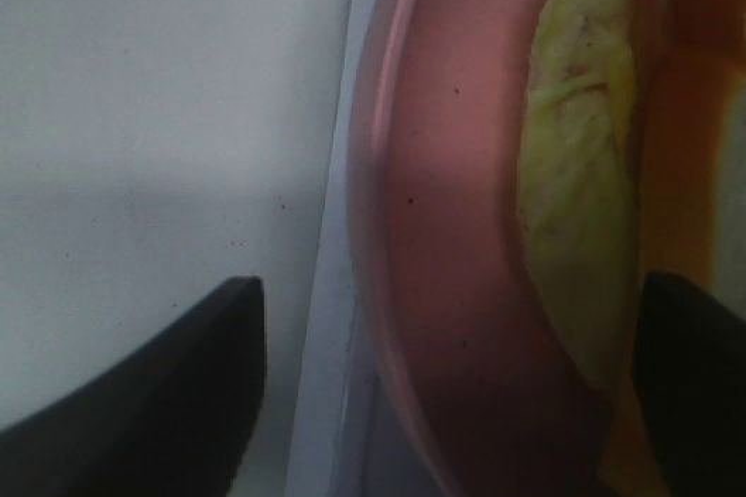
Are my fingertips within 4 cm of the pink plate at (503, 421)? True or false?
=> false
